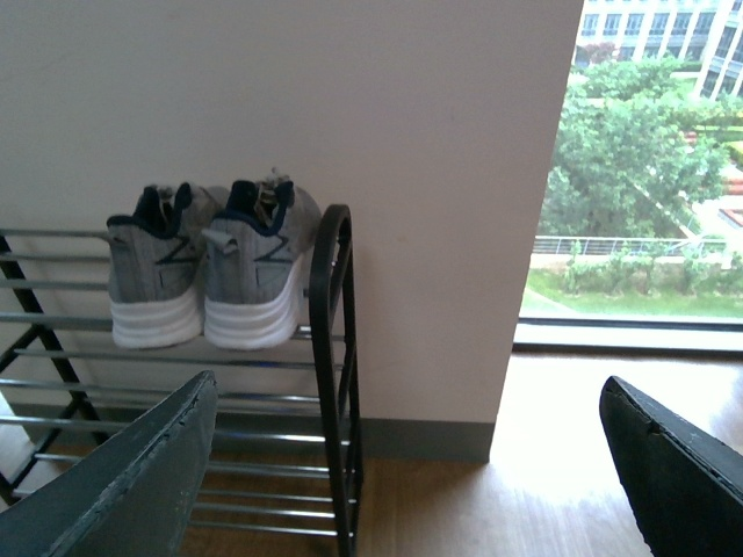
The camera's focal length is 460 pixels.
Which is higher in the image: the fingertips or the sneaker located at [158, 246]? The sneaker located at [158, 246].
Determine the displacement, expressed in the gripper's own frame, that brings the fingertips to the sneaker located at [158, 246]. Left: 17.9 cm, down: 8.8 cm, forward: 25.6 cm.
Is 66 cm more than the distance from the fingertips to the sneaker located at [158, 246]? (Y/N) Y.
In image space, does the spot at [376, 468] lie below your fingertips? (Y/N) Y.
